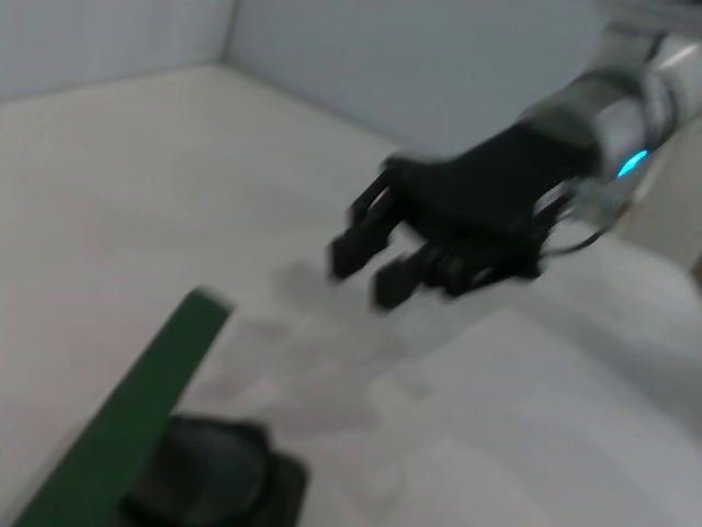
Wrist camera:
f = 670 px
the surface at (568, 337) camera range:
50.3 cm.
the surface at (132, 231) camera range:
43.8 cm.
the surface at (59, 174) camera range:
46.4 cm.
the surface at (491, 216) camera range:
30.4 cm.
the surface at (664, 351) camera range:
53.6 cm.
